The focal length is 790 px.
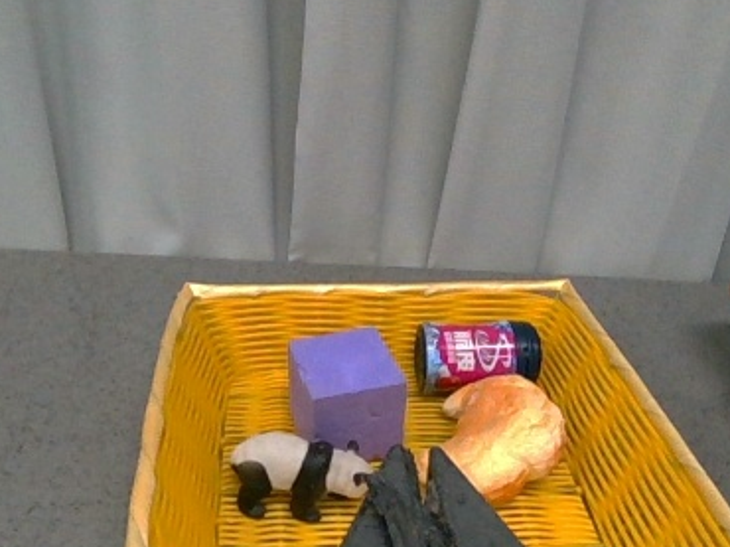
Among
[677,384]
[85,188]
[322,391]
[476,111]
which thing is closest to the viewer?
[322,391]

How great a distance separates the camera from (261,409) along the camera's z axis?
0.517 meters

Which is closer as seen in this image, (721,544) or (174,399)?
(721,544)

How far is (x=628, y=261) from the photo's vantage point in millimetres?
721

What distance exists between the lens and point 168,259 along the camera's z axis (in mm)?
695

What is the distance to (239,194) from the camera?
671 mm

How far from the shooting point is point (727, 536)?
1.218ft

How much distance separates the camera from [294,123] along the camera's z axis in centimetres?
65.1

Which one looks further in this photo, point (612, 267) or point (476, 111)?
point (612, 267)

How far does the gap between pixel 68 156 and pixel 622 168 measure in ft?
1.536

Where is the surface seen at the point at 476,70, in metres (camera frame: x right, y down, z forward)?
(0.084, -0.154, 0.615)

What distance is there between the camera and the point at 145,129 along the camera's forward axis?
0.648 m

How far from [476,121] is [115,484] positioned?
0.386 meters

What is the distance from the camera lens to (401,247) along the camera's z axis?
70.8 centimetres

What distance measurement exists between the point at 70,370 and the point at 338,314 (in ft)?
0.637

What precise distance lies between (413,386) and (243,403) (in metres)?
0.119

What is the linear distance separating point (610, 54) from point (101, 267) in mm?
451

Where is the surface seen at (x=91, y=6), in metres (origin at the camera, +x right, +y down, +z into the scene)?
(-0.208, -0.202, 0.602)

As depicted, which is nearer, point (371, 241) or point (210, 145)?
point (210, 145)

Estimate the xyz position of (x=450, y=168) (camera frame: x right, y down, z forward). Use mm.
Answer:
(70, -85, 658)

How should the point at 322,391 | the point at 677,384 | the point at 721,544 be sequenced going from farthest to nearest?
1. the point at 677,384
2. the point at 322,391
3. the point at 721,544

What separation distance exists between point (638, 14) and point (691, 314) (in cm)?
24.9

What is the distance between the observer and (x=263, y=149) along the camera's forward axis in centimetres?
65.4
